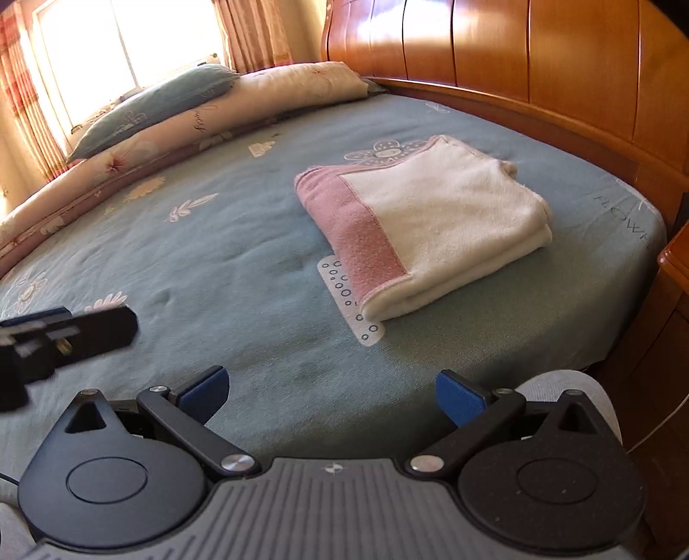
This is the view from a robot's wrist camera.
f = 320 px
(1) How far away from the viewer does the spot at pixel (x=475, y=339) sit? Reply in plain English.
Solution: The spot at pixel (x=475, y=339) is at a depth of 0.25 m.
(2) If you measured straight from the spot at pixel (x=475, y=339) to the spot at pixel (x=173, y=257) with a ruler, what would you get? Reply in plain English.
Solution: The spot at pixel (x=475, y=339) and the spot at pixel (x=173, y=257) are 0.43 m apart.
(3) Is it the case that the spot at pixel (x=173, y=257) lies farther from the camera than the spot at pixel (x=147, y=55)?
Solution: no
(4) what is distance of the spot at pixel (x=277, y=57) to the camera
Reply in plain English.
Solution: The distance from the camera to the spot at pixel (x=277, y=57) is 1.86 m.
(5) Camera-to-spot at pixel (x=181, y=269) range? Reply in plain English.
Solution: In this image, the depth of the spot at pixel (x=181, y=269) is roughly 0.42 m.
(6) How far is the spot at pixel (x=394, y=80) from me, looking through this camera? Reply in plain English.
Solution: Seen from the camera, the spot at pixel (x=394, y=80) lies at a depth of 0.93 m.
(7) How far off is the spot at pixel (x=596, y=228) from whoever took this picture? Reply in plain English.
Solution: The camera is separated from the spot at pixel (x=596, y=228) by 0.29 m.
